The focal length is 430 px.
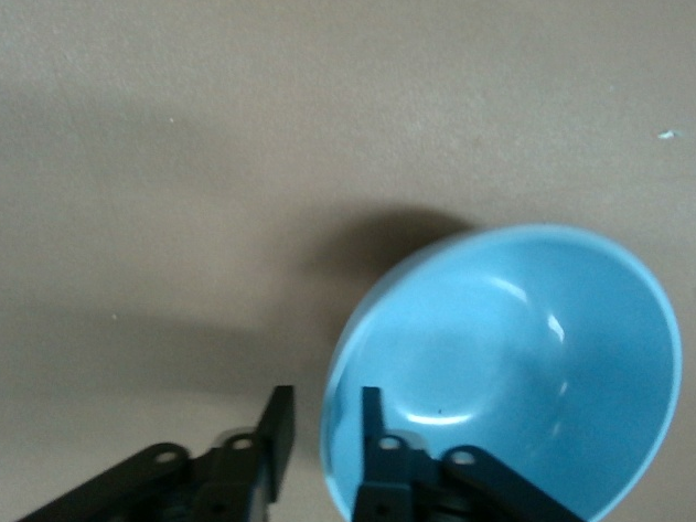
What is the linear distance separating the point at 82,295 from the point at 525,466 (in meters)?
0.196

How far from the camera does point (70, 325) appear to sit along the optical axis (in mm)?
163

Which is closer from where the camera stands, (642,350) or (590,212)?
(642,350)

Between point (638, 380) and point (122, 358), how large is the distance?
0.203 metres

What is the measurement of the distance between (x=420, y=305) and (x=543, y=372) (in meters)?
0.065

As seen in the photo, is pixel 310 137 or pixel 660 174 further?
pixel 660 174

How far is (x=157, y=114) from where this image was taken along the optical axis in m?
0.149

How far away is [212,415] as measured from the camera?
183mm

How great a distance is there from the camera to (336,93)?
156mm

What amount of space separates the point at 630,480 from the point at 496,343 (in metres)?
0.071

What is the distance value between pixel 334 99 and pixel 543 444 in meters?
0.168

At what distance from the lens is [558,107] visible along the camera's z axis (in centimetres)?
17.1

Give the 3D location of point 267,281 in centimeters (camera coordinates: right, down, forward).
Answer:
(-3.2, 0.8, 17.1)

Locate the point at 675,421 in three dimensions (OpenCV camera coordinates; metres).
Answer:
(0.176, 0.086, 0.225)

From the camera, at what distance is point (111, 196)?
0.504 ft

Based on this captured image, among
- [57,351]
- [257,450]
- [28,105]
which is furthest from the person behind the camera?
[57,351]

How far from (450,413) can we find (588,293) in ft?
0.255

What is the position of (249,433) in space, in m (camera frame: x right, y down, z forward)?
(-0.029, 0.051, 0.126)

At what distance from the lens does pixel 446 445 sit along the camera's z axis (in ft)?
0.618

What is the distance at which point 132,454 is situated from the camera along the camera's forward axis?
0.182 meters

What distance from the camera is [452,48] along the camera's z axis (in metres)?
0.158

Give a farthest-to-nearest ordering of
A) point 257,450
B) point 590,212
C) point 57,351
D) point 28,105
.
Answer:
point 590,212
point 57,351
point 28,105
point 257,450
